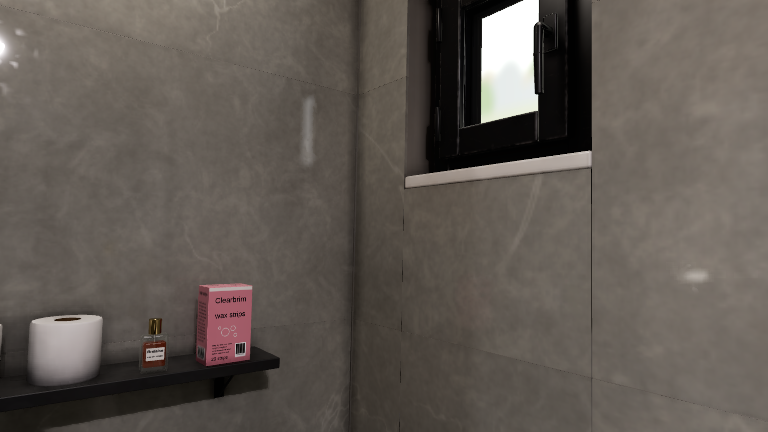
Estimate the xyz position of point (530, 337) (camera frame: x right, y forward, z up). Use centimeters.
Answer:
(25.6, 83.6, -21.3)

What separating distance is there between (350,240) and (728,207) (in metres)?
0.85

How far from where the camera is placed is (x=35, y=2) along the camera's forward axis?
2.820 feet

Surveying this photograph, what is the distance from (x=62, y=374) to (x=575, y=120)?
0.97 meters

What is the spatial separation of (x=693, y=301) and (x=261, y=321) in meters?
0.85

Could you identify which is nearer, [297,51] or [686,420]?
[686,420]

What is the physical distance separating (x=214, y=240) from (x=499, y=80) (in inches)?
28.82

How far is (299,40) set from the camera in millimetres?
1190

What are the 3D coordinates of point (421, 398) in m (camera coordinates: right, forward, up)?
(0.082, 1.043, -0.399)

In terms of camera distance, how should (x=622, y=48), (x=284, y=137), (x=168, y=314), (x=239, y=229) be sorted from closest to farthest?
(x=622, y=48), (x=168, y=314), (x=239, y=229), (x=284, y=137)

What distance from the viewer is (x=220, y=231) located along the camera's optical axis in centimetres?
105.4

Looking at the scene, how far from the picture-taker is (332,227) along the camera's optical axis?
1234 millimetres

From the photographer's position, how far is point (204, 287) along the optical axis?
3.066ft

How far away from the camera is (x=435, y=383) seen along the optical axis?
39.84 inches

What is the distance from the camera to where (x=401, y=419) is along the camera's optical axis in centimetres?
109.1

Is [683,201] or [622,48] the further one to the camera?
[622,48]

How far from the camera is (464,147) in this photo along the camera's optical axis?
3.407 feet

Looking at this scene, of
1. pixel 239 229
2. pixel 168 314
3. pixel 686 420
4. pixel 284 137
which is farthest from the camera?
pixel 284 137

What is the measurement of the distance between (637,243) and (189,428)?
93.0 centimetres

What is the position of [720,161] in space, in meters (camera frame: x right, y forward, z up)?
(0.440, 0.625, 0.071)

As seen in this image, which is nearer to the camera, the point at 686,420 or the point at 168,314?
the point at 686,420

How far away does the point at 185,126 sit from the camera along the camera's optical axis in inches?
39.94

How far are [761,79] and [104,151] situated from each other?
3.481ft
